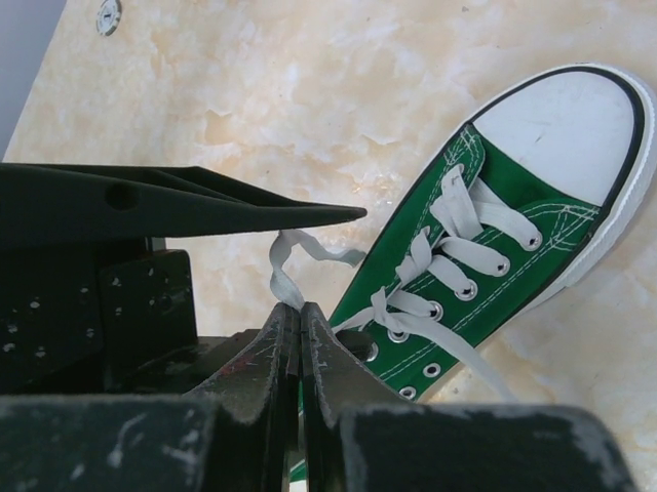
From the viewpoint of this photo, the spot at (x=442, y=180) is twenty-one centimetres away.
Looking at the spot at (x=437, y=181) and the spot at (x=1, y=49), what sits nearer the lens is the spot at (x=437, y=181).
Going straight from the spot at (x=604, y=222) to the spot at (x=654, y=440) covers ten centimetres.
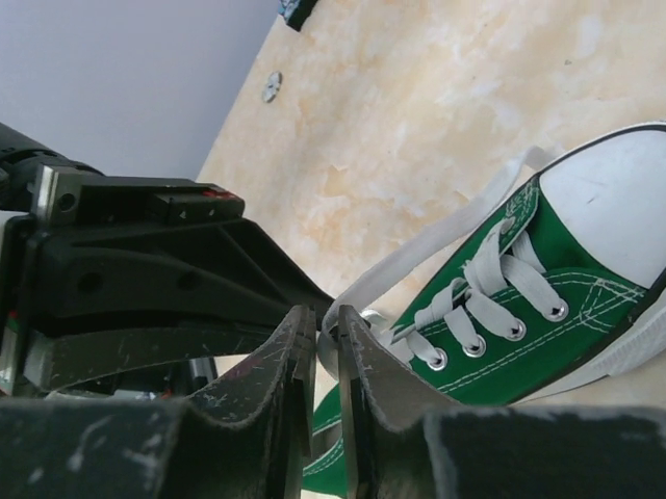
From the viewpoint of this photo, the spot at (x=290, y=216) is forty-four centimetres away.
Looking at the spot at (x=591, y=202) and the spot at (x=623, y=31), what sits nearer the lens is the spot at (x=591, y=202).
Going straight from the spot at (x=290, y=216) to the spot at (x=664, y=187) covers thirty-three centimetres.
